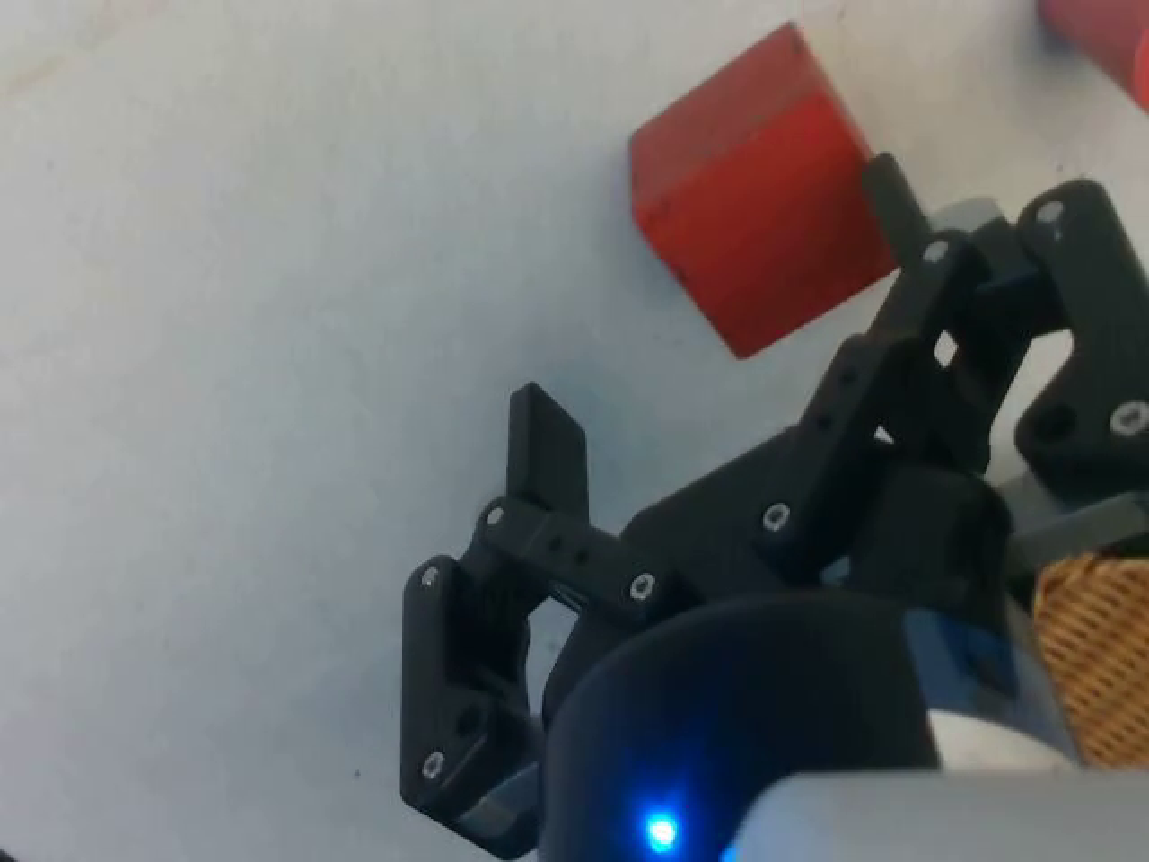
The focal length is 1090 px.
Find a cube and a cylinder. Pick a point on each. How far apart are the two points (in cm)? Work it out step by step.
Cube: pixel (762, 189), depth ≈ 23.3 cm
Cylinder: pixel (1099, 33), depth ≈ 22.9 cm
Difference across the image ≈ 7.6 cm
Depth difference = 23.3 − 22.9 = 0.4 cm
Total distance = √(difference across the image² + depth difference²) = √(7.6² + 0.4²) = 7.6 cm
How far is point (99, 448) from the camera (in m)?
0.35
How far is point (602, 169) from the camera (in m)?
0.29
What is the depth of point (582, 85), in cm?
27.7
